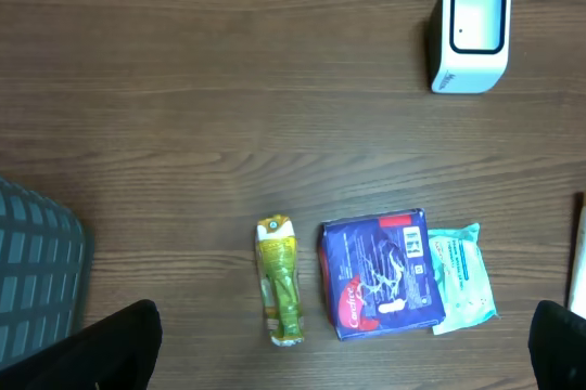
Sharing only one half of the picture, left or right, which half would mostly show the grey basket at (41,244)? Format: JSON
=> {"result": "left"}
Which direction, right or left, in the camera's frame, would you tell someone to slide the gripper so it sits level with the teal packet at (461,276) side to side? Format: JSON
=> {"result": "right"}
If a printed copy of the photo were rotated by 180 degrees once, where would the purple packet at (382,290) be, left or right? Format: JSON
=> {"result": "left"}
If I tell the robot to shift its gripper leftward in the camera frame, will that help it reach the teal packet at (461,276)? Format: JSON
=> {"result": "no"}
